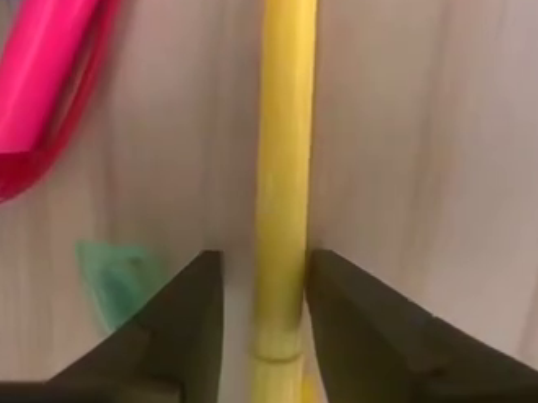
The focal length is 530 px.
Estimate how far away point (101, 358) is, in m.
0.062
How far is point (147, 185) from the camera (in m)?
0.105
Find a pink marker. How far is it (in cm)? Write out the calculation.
Position in the image: (56, 31)
Endpoints: (12, 30), (104, 64)
Size in pixels = sqrt((104 - 12)^2 + (64 - 30)^2) = 98 px
True size: about 1.6 cm
Distance = focal length * true size / size in pixels = 530 * 1.6 / 98 = 8.7 cm
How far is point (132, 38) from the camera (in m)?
0.097
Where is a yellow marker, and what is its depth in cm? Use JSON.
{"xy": [284, 144], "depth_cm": 9.4}
